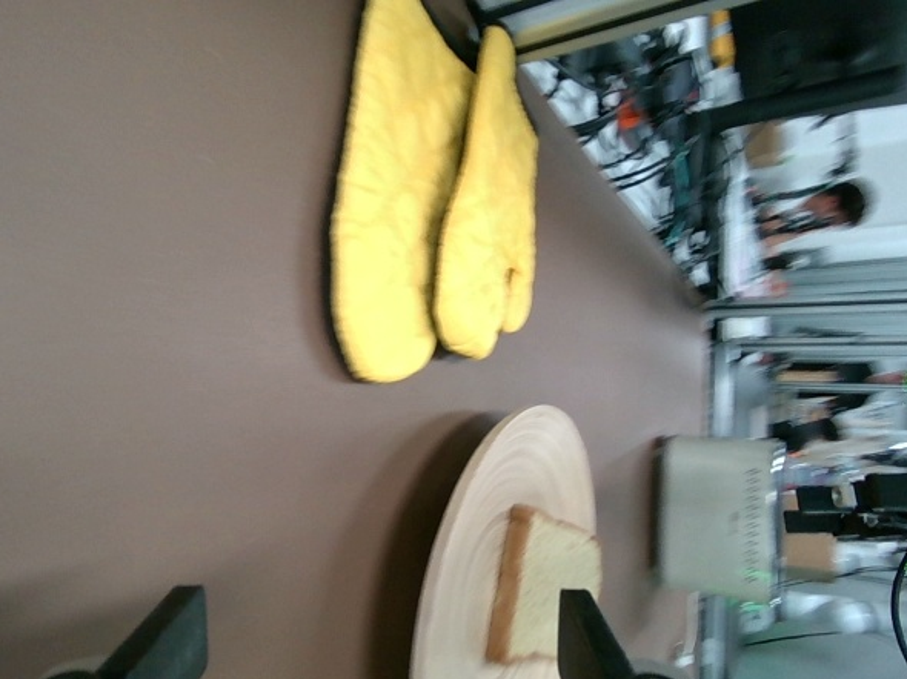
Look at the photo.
| L/R of the bread w.r.t. gripper | Right. |
| claw tip to the plate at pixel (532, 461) distance | 12.5 in. |
| the bread distance along gripper axis | 11.3 in. |
